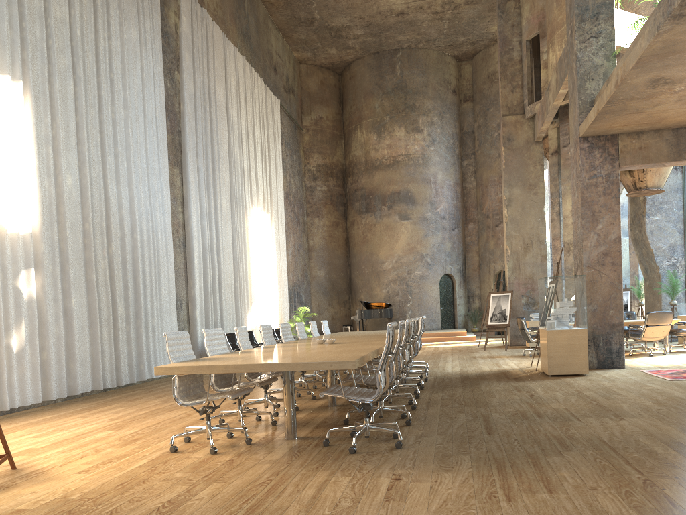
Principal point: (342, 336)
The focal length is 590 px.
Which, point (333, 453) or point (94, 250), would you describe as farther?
point (94, 250)

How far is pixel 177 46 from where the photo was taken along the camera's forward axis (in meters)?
13.2

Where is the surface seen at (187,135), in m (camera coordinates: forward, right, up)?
(13.13, -3.46, 4.49)

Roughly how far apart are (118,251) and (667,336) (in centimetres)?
1091

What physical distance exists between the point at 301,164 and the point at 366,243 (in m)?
4.16

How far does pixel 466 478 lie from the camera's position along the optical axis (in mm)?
3830

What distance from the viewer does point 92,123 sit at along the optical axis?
963cm

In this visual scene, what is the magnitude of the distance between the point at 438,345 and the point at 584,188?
31.1 ft

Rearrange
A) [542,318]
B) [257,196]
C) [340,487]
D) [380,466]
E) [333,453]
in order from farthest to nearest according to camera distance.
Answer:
[542,318] > [257,196] > [333,453] > [380,466] > [340,487]

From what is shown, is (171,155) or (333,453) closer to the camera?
(333,453)

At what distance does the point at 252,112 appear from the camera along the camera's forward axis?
17.6 metres

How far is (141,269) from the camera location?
35.9 feet

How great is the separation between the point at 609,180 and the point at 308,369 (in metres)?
7.59

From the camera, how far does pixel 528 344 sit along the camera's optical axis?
51.8ft

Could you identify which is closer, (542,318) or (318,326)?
(318,326)

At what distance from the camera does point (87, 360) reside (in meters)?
9.18

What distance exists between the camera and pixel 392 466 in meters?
4.22

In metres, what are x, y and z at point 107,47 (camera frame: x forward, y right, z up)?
(10.17, -4.07, 4.99)

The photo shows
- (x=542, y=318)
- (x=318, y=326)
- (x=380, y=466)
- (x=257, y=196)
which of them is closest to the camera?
(x=380, y=466)

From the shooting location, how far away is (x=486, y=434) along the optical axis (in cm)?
513

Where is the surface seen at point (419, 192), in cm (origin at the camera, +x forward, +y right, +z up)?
(2356, 304, 580)

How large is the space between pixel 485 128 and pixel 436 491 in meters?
23.0

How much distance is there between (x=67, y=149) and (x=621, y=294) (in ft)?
29.8
